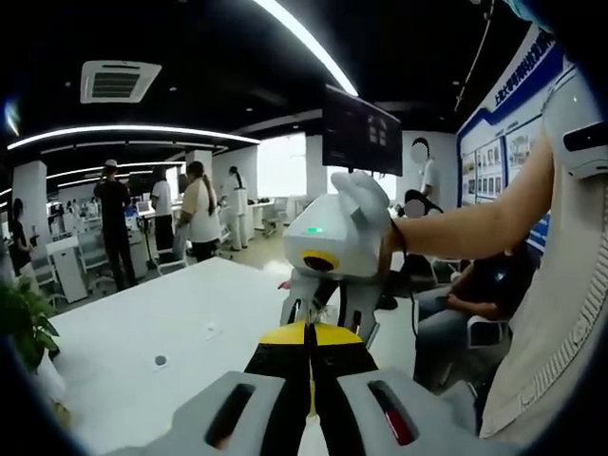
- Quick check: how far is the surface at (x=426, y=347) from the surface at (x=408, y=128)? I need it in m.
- About 4.621 m apart.
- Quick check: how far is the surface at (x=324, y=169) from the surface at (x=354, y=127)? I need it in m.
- About 4.428 m apart.
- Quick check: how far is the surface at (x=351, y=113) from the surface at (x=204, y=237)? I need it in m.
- About 1.795 m apart.
